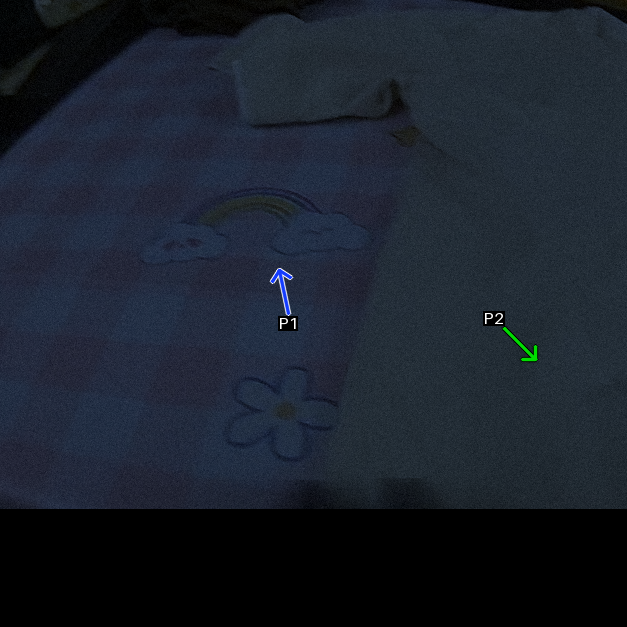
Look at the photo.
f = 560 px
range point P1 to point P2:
11.1 cm
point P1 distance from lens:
24.2 cm
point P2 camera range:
20.0 cm
